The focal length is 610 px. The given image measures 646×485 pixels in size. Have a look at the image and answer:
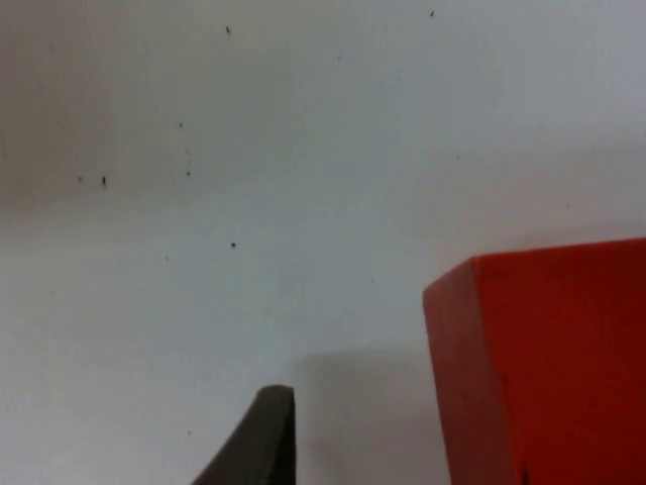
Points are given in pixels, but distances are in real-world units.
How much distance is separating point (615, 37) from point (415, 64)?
0.166 ft

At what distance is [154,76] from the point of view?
0.146 m

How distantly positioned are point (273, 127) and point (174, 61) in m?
0.028

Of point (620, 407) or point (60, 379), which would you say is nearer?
point (620, 407)

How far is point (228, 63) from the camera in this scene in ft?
0.483

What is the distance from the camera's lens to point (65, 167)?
0.141m

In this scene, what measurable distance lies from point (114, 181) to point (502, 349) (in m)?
0.095

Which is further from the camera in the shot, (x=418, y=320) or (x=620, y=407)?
(x=418, y=320)

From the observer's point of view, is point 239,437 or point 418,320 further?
point 418,320

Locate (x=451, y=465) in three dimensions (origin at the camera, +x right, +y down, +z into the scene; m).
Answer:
(0.027, 0.043, 0.129)

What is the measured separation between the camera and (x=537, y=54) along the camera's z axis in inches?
5.97

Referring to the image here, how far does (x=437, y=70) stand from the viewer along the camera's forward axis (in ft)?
0.491

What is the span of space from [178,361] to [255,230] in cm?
3.4

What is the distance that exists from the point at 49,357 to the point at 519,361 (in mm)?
98

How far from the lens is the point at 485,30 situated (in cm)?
15.2

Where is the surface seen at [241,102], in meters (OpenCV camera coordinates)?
(-0.019, -0.037, 0.146)

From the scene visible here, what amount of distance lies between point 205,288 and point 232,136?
36 mm

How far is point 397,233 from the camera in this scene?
142 millimetres

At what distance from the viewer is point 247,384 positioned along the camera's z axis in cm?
13.4

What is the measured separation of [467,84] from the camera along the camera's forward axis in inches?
5.88

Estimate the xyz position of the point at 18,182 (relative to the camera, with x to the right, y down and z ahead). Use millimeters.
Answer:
(-68, -18, 140)
